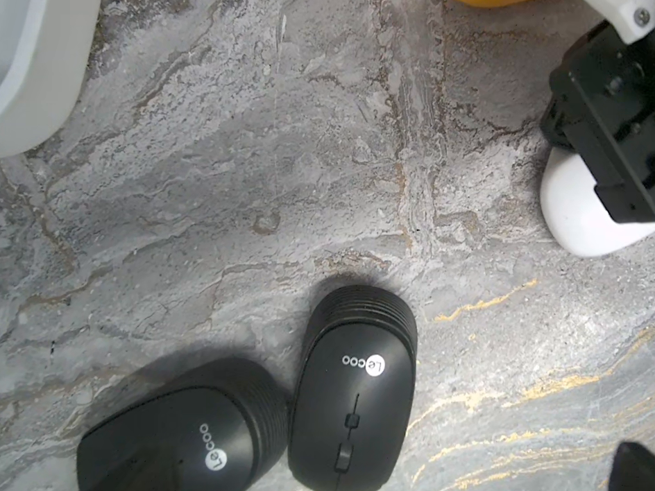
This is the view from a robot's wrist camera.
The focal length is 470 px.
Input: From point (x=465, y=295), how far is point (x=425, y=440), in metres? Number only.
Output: 0.08
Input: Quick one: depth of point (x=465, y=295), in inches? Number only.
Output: 10
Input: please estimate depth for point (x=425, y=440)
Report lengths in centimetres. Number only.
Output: 26
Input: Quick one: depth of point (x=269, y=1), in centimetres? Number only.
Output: 25
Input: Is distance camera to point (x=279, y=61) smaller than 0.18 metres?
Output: No.
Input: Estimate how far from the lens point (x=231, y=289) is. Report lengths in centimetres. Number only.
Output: 25
